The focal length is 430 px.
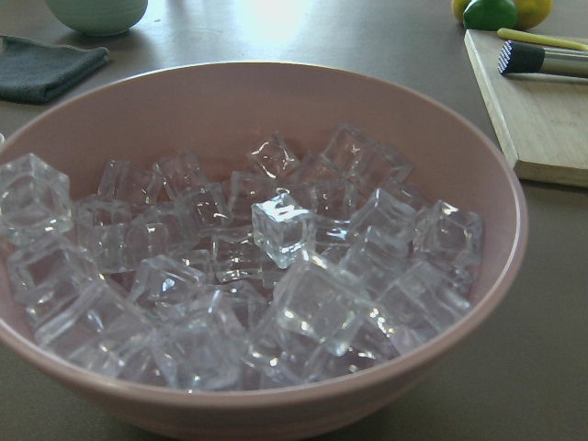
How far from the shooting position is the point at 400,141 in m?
0.227

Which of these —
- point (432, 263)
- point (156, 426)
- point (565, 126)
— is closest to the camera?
point (156, 426)

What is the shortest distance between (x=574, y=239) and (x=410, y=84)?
0.249 meters

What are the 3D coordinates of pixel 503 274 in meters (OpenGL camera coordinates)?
(0.062, -0.015, -0.128)

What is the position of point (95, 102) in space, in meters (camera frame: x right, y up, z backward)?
(-0.097, 0.059, -0.208)

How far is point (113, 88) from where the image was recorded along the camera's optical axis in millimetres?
216

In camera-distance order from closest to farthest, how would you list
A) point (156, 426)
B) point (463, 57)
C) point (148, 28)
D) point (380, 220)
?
point (156, 426)
point (380, 220)
point (463, 57)
point (148, 28)

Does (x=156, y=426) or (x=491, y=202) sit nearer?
(x=156, y=426)

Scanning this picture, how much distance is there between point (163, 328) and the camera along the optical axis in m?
0.140

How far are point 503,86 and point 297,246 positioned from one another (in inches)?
13.27

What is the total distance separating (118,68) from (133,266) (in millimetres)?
365

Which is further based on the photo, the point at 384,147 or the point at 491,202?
the point at 384,147

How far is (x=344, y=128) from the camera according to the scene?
0.242m

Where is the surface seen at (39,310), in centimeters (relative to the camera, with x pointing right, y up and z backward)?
(-8.2, -2.8, -13.7)

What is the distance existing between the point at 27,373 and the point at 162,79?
161 mm

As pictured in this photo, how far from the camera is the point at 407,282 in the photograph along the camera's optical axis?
0.151 meters

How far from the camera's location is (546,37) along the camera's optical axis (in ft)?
1.700

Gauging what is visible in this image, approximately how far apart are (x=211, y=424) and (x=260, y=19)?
0.627 m

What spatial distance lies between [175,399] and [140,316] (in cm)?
5.2

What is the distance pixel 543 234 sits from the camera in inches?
11.10

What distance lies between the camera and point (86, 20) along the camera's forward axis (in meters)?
0.527

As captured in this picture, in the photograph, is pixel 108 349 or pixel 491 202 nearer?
pixel 108 349

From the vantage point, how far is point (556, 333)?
22.4 cm
